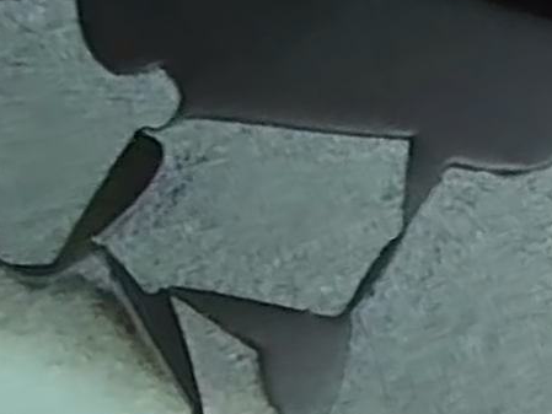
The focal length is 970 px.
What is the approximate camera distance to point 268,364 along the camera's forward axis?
1.153ft

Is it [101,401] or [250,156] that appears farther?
[250,156]

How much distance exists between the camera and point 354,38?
1.363 ft

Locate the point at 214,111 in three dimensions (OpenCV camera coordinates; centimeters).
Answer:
(-2.5, -4.0, 40.1)

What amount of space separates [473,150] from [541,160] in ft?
0.091

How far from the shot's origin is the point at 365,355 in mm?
352

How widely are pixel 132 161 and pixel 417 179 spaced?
0.375 feet

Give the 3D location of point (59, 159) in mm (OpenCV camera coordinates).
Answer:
(-85, -19, 393)

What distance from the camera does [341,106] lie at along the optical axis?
401mm

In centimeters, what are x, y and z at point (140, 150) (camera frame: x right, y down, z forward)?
(-5.4, -2.3, 39.4)

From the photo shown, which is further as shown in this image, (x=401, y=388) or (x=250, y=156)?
(x=250, y=156)

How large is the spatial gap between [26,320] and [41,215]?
44 millimetres

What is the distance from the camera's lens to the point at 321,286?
36.6 cm

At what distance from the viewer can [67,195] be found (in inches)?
15.21

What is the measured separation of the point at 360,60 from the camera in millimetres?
410

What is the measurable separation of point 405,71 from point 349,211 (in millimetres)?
70

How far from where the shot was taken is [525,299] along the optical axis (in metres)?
0.359

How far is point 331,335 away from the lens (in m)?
0.355

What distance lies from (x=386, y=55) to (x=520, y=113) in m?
0.062

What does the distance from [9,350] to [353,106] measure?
0.536 feet

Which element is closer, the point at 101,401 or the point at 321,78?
the point at 101,401
